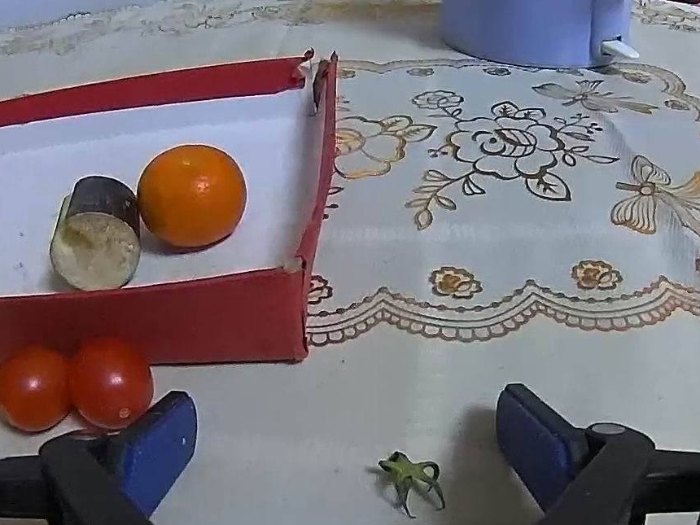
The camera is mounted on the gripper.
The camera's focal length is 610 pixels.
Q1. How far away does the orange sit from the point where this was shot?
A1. 219 millimeters

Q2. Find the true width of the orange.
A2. 42 millimeters

